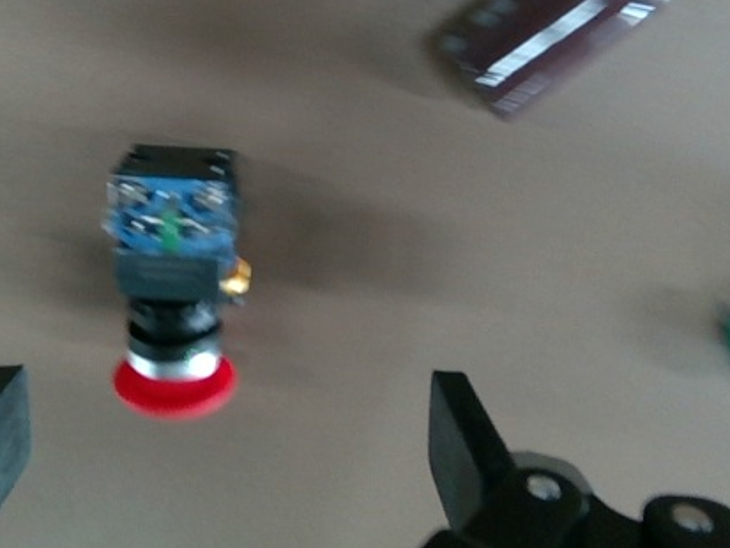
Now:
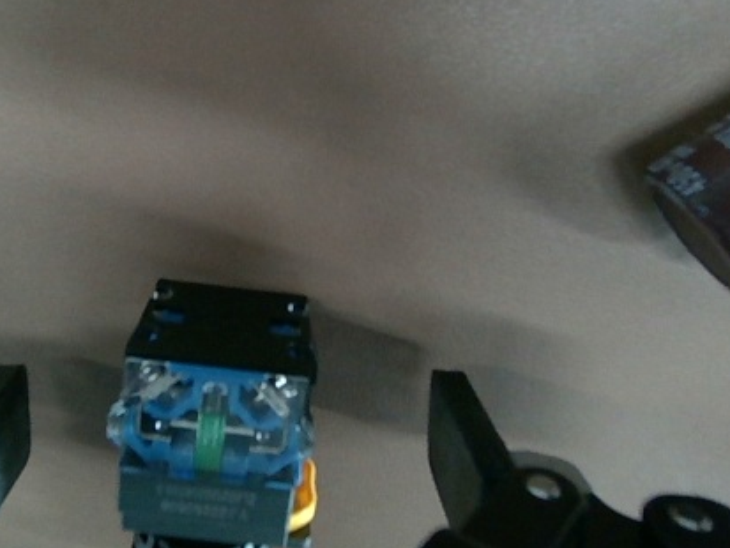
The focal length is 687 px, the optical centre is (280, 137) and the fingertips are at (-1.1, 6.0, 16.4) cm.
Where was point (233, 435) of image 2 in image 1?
[184, 225]
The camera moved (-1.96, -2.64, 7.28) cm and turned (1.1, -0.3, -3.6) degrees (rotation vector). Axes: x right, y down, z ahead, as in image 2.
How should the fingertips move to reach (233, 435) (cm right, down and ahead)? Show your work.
In image 1: (184, 225)
Lens distortion: small
Without the rotation = (184, 225) rotated by (-1.1, 0.3, 3.6) degrees = (182, 232)
Disparity in y = 232 - 435 = -203 px
Pixels from centre = 232 - 137 = 95 px
Depth = (focal length × move down - pixels from centre × move ahead) / disparity = (687 × (-2.64) - 95 × 7.28) / (-203) = (-1813.68 - 691.6) / (-203) = -2505.28 / (-203) = 12.3 cm
Right of the camera = (x - centre x) × depth / focal length = (233 - 280) × 12.3 / 687 = -0.8 cm
Down from the camera = (y - centre y) × depth / focal length = (435 - 137) × 12.3 / 687 = 5.3 cm
From the fingertips = (right, down, depth) - fingertips = (-0.8, 5.3, 12.3) - (-1.1, 6.0, 16.4) = (0.3, -0.7, -4.1) cm
Between the fingers? maybe
